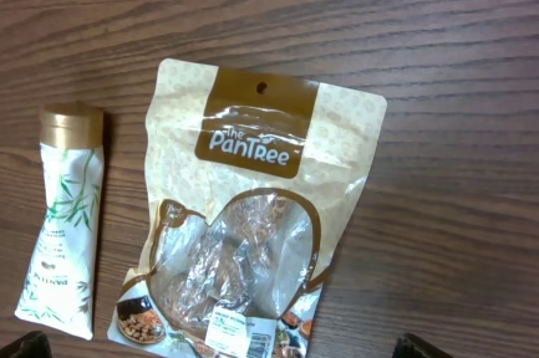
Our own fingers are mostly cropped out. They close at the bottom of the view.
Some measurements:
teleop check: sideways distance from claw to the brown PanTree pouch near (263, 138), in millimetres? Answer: Right: 28 mm.
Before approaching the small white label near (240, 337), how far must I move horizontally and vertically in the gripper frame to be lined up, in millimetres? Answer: Right: 15 mm, then down: 136 mm.
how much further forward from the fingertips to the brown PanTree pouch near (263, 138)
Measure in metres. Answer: 0.189 m.
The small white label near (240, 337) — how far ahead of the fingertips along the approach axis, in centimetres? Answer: 15.4 cm.
